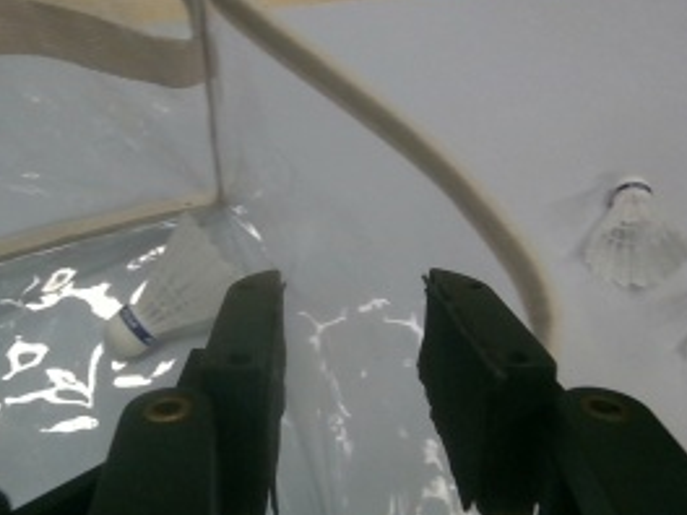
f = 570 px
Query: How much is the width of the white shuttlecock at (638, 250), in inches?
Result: 2.3
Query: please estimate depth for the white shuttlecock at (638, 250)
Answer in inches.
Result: 15.9
